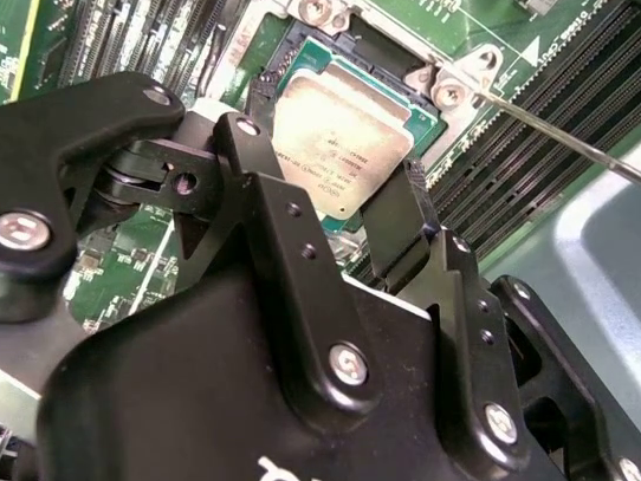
Question: In terms of depth, which comes first from the camera: the cpu at (338, 150) or the spot at (403, 407)?
Answer: the spot at (403, 407)

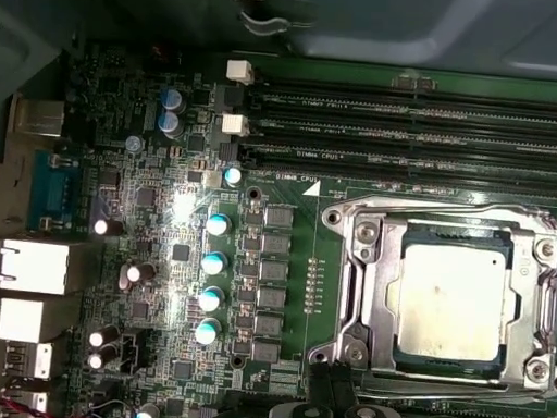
Question: In terms of depth, which comes first from the camera: the spot at (268, 3) or the spot at (194, 198)?
Answer: the spot at (268, 3)

